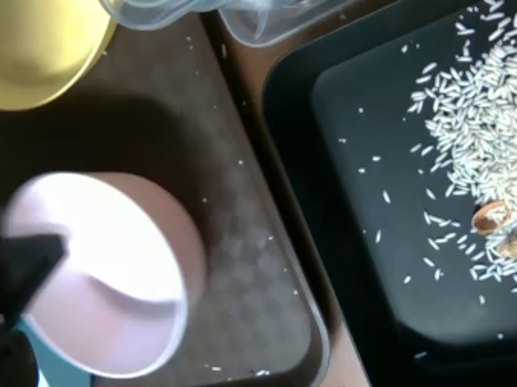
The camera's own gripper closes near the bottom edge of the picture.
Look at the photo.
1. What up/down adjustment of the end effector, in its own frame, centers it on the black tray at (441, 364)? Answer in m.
0.115 m down
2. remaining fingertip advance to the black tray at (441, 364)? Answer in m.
approximately 0.126 m
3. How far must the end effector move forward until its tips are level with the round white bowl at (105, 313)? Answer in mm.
approximately 171 mm
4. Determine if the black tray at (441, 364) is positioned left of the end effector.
no
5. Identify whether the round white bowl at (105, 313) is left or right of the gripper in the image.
left
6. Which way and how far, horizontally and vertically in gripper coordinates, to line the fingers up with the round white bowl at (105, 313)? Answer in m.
0.102 m to the left; 0.118 m down
